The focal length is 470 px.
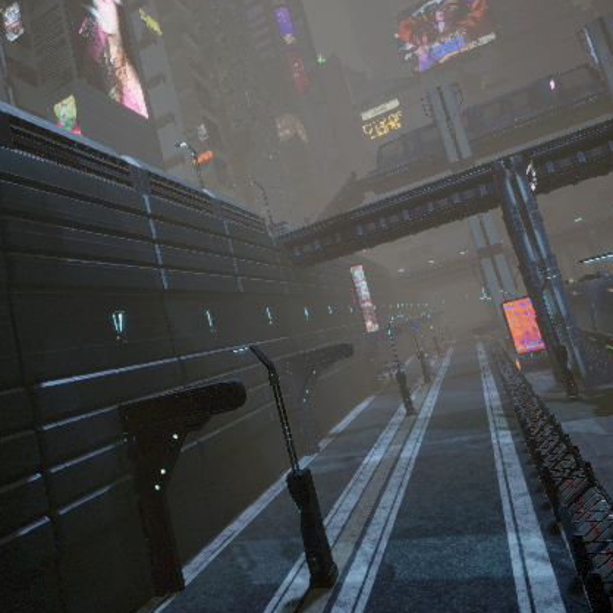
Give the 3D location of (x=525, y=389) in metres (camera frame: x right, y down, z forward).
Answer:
(9.44, 3.56, 21.83)

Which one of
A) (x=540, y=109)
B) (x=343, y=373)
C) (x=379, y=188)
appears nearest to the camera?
(x=343, y=373)

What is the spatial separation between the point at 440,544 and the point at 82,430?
9.03 m

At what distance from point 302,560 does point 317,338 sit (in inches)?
733

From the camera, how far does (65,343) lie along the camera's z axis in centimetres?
1146

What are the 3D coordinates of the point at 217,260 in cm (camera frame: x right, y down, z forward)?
(-394, -205, 2015)

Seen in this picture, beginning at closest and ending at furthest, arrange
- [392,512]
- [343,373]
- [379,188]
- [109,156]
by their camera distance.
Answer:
1. [392,512]
2. [109,156]
3. [343,373]
4. [379,188]

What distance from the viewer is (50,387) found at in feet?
34.4

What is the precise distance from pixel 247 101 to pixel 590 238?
5575 centimetres

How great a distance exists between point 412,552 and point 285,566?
10.5 ft

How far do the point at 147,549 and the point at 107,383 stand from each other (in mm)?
4399

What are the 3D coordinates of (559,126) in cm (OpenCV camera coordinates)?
(2507, -1817, 4961)

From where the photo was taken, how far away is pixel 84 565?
34.4 feet

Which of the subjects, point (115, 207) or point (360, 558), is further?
point (115, 207)

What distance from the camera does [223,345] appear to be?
19.2 meters

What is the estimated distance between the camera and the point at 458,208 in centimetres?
2621

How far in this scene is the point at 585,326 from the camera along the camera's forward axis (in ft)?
108

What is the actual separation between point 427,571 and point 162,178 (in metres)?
15.8

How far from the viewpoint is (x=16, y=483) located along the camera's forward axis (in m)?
9.23

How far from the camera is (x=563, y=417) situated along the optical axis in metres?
20.4

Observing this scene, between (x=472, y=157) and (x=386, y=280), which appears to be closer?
(x=472, y=157)

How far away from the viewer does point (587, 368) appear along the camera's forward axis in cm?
2437

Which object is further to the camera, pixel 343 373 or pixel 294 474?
pixel 343 373
